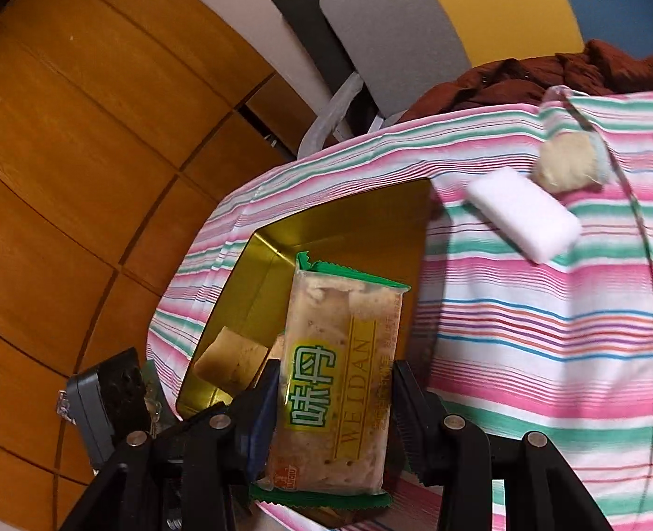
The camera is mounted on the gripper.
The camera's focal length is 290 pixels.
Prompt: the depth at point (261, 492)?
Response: 8.6 cm

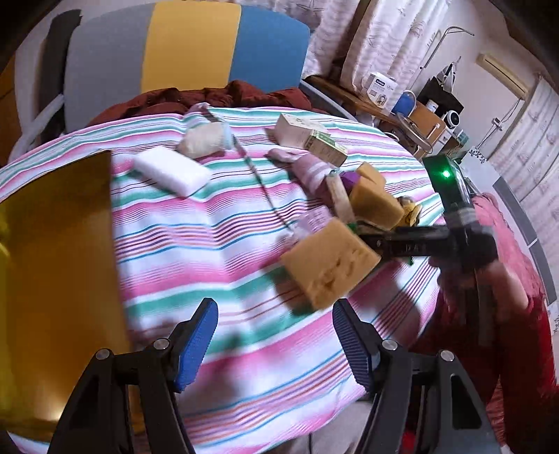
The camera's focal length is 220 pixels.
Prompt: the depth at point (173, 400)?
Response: 4.9 cm

